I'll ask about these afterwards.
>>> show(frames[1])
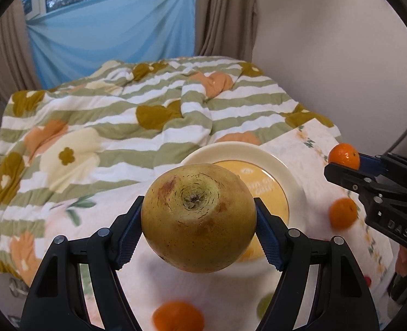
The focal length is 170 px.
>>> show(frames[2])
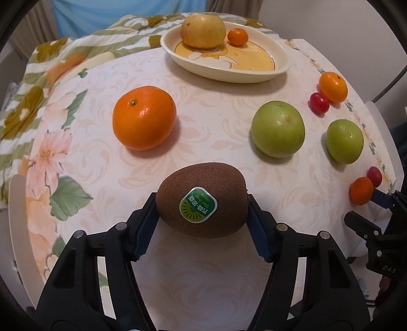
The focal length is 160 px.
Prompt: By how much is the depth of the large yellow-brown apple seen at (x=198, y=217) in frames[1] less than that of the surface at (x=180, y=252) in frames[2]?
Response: 35 millimeters

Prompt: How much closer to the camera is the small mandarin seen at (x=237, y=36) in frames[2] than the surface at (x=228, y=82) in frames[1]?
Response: 565 millimeters

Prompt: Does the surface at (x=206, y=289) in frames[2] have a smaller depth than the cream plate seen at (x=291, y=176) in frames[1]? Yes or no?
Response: yes

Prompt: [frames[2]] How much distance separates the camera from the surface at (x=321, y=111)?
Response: 168 millimeters

